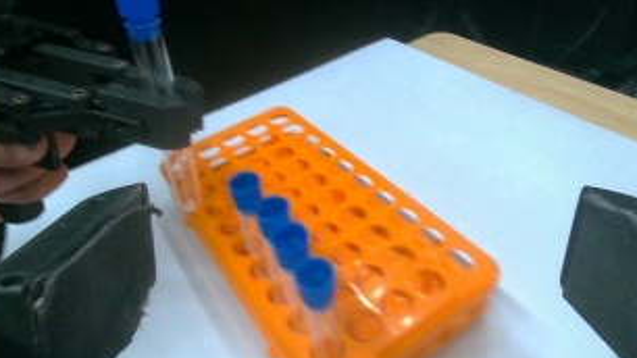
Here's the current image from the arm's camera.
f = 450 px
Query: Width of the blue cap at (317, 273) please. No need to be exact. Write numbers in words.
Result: thirteen millimetres
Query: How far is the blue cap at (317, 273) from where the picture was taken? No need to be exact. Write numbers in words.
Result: one hundred seventy-five millimetres
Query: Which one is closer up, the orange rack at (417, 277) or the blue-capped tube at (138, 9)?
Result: the blue-capped tube
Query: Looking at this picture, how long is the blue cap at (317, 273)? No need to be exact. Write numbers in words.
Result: twenty millimetres
